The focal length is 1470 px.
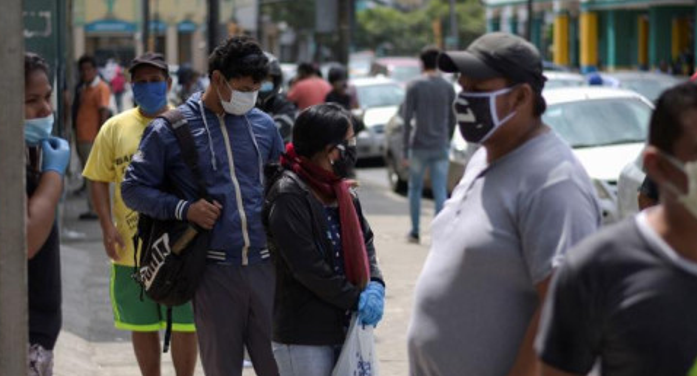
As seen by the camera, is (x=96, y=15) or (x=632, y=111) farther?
(x=96, y=15)

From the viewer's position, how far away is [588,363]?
9.36ft

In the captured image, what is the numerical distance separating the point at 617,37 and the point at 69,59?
3110cm

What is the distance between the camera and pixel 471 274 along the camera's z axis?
370 centimetres

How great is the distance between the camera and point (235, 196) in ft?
20.7

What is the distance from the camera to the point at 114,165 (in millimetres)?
7604

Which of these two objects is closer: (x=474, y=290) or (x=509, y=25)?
(x=474, y=290)

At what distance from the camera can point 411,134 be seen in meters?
14.8

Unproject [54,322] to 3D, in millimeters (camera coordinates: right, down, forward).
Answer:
(-937, 430, 4714)

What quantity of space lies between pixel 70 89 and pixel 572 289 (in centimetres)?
1627

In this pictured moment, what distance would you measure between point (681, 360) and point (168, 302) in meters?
3.69

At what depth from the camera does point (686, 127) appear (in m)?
3.07

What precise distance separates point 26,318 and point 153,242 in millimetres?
1893

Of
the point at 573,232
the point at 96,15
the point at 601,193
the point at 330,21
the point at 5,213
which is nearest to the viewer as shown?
the point at 573,232

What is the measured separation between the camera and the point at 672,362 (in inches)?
109

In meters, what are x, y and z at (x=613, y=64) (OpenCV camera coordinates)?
(8.63, -4.02, 47.78)

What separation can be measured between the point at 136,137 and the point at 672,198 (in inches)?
199

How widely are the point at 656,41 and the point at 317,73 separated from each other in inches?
1160

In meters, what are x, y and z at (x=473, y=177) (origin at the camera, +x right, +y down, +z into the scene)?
(0.33, -0.03, 3.90)

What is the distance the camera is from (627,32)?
156 ft

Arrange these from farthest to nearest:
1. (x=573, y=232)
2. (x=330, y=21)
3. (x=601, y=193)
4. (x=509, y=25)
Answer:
(x=509, y=25) → (x=330, y=21) → (x=601, y=193) → (x=573, y=232)

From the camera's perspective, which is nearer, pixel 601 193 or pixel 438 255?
pixel 438 255

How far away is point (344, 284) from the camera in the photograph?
17.7 ft
